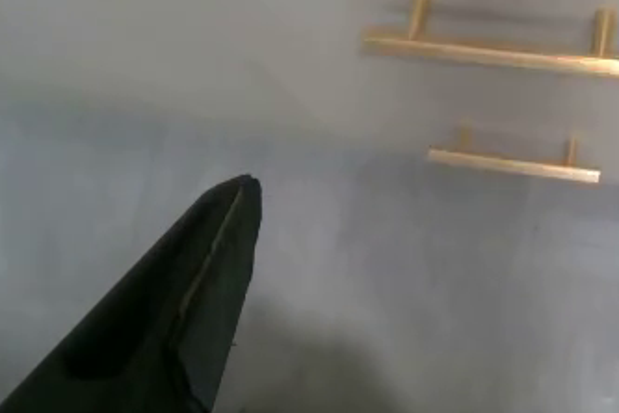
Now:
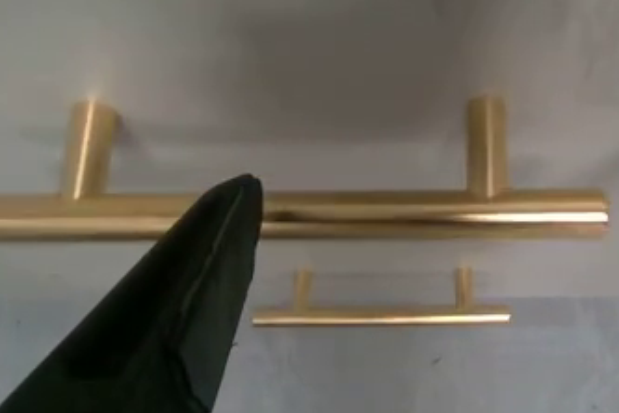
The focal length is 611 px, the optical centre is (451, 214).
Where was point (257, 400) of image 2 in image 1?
[402, 240]
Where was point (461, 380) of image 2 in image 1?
[555, 248]
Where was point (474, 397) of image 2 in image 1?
[563, 262]
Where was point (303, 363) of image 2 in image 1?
[438, 219]
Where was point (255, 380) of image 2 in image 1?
[402, 225]
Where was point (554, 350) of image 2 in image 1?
out of view
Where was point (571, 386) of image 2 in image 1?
out of view
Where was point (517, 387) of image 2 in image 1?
[596, 260]
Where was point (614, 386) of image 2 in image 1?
out of view
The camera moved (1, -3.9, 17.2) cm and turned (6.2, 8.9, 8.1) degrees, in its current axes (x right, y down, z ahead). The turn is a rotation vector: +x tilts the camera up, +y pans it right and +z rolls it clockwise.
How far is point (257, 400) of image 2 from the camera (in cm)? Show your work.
Same point in image 1: (402, 240)
Lens distortion: small
Without the rotation = (402, 240) rotated by (-6.2, -8.9, -8.1) degrees = (313, 322)
Disparity in y = 322 - 400 = -78 px
Pixels from centre = 322 - 214 = 108 px
Depth = (focal length × move down - pixels from centre × move ahead) / disparity = (611 × (-3.9) - 108 × 17.2) / (-78) = (-2382.9 - 1857.6) / (-78) = -4240.5 / (-78) = 54.4 cm
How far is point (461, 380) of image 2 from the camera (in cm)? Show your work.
Same point in image 1: (555, 248)
Lens distortion: small
Without the rotation = (555, 248) rotated by (-6.2, -8.9, -8.1) degrees = (468, 306)
Disparity in y = 306 - 380 = -74 px
Pixels from centre = 306 - 214 = 92 px
Depth = (focal length × move down - pixels from centre × move ahead) / disparity = (611 × (-3.9) - 92 × 17.2) / (-74) = (-2382.9 - 1582.4) / (-74) = -3965.3 / (-74) = 53.6 cm
